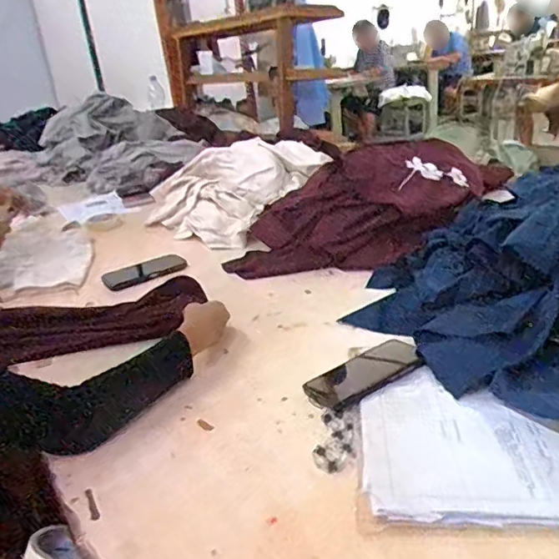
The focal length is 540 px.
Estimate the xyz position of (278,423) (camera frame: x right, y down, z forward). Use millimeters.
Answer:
(-2, 174, 651)

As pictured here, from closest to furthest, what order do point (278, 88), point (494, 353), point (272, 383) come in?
1. point (494, 353)
2. point (272, 383)
3. point (278, 88)

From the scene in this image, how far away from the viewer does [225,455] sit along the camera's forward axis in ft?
2.00

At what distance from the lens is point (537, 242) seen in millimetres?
739

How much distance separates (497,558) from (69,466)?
458mm

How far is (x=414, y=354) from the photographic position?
728 mm

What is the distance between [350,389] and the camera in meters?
0.68

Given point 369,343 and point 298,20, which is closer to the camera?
point 369,343

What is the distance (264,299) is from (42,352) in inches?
14.86

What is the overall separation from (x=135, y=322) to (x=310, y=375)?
34.3 centimetres

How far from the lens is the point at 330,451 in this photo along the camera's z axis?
0.59 m

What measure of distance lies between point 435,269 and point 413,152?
45.9 centimetres

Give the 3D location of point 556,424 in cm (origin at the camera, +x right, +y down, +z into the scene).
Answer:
(29.2, 15.2, 56.8)

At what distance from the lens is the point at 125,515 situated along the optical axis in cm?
54.9

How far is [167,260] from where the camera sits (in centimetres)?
118.3

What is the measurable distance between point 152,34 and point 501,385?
235.5 cm

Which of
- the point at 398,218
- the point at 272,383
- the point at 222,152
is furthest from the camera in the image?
the point at 222,152

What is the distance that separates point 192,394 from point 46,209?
1134mm

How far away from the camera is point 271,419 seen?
0.66 metres

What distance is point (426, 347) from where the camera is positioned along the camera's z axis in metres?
0.73

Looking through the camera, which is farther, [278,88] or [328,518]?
[278,88]

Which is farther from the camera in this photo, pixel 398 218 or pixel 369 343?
pixel 398 218

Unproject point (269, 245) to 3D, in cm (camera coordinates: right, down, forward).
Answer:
(-2.0, -7.2, 114.8)
